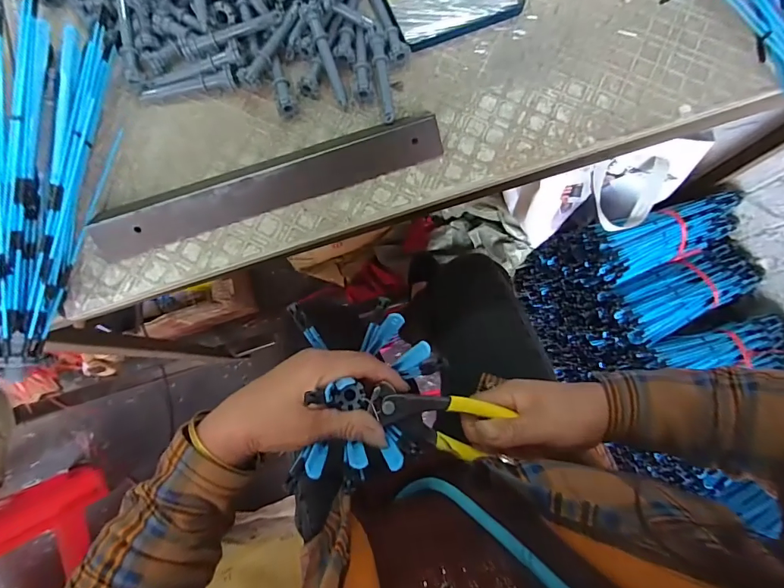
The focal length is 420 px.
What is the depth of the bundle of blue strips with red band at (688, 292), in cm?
77.5
